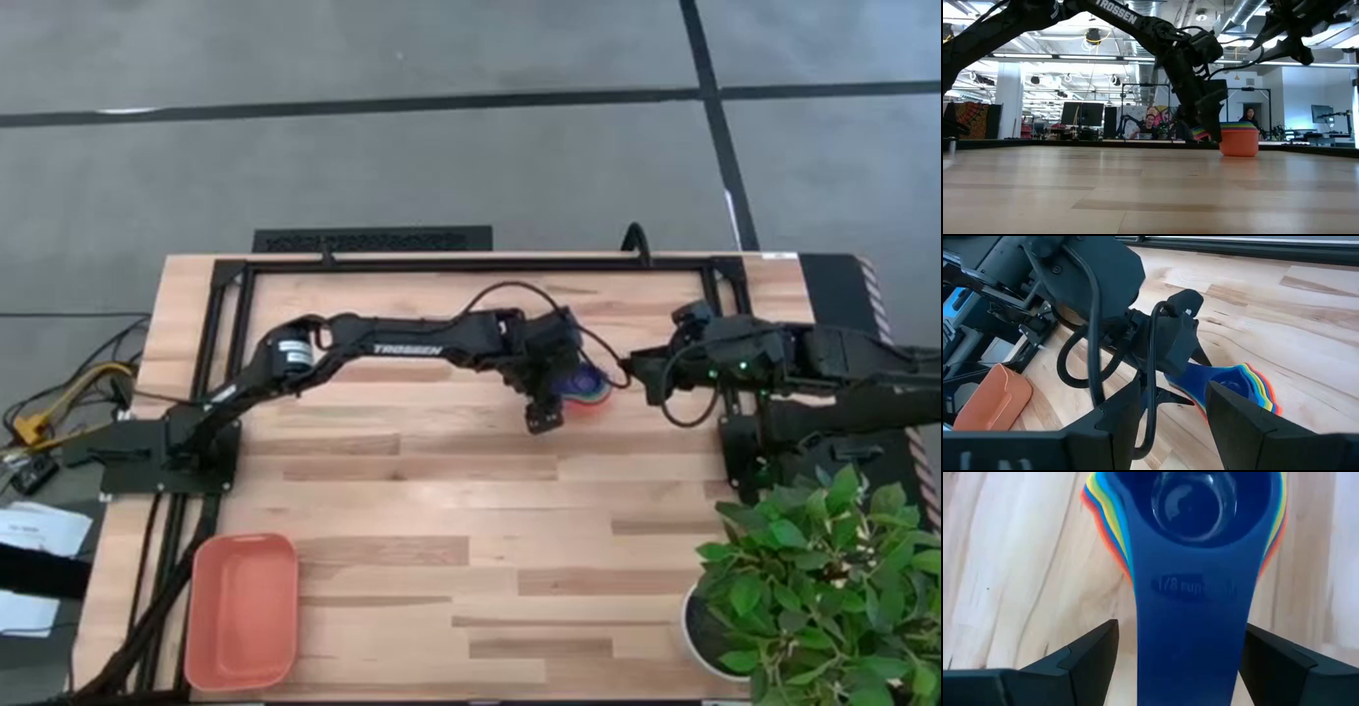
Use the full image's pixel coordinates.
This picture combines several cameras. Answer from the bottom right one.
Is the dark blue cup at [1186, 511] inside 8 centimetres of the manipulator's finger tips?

Yes.

